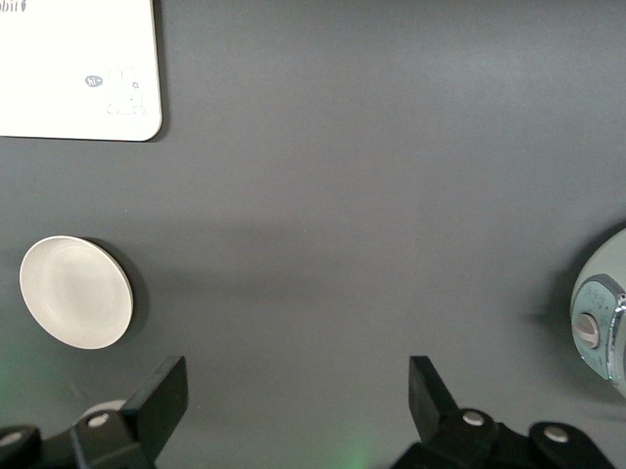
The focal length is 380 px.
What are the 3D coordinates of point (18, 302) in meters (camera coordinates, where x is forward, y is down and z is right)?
(0.663, 0.118, -0.526)

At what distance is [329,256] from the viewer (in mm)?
552

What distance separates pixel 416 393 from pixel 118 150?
0.559 m

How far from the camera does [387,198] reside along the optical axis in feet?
1.694

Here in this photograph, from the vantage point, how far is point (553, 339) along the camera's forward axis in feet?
1.763

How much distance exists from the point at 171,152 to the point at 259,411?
452 millimetres

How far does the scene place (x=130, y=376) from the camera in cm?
67.3

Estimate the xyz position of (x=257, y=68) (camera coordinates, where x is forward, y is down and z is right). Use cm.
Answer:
(49.4, -21.9, -7.6)

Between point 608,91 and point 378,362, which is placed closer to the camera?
point 608,91

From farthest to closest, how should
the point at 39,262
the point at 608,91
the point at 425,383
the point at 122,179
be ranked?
1. the point at 39,262
2. the point at 122,179
3. the point at 608,91
4. the point at 425,383

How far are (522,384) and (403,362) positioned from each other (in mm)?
179

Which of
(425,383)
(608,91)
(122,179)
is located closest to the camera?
(425,383)

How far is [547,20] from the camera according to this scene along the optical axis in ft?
1.417

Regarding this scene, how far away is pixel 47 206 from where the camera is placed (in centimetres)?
59.8

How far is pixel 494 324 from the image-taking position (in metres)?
0.544

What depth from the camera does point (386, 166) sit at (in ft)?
1.654

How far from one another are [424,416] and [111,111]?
0.576 m

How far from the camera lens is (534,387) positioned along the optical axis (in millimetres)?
562

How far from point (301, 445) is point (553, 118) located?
63.2 centimetres

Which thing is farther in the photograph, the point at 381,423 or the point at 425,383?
the point at 381,423

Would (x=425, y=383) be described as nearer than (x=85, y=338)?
Yes

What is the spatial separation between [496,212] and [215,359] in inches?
19.31

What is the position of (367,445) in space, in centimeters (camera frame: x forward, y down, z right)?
(63.8, 35.5, 8.8)
